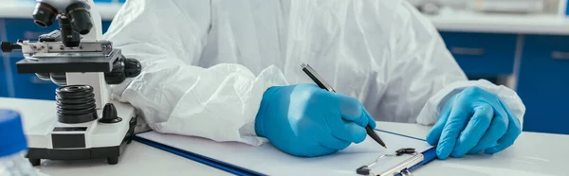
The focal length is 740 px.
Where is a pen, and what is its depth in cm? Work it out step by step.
Location: (331, 89)
Edges: (302, 63), (386, 148)
Apparent size = sqrt((386 - 302)^2 + (148 - 63)^2) = 120 px
True size: about 13.9 cm
Depth = focal length * true size / apparent size = 740 * 13.9 / 120 = 85.7 cm
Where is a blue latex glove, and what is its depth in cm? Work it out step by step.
Location: (310, 120)
Edges: (257, 115), (375, 126)
Apparent size = sqrt((375 - 257)^2 + (126 - 115)^2) = 119 px
True size: about 12.9 cm
Depth = focal length * true size / apparent size = 740 * 12.9 / 119 = 80.2 cm
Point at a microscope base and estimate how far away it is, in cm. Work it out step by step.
Location: (82, 138)
Edges: (28, 148), (134, 131)
Apparent size = sqrt((134 - 28)^2 + (148 - 131)^2) = 107 px
True size: about 11.3 cm
Depth = focal length * true size / apparent size = 740 * 11.3 / 107 = 78.1 cm
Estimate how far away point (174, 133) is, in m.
0.881
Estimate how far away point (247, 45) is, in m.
1.067
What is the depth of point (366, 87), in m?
1.124
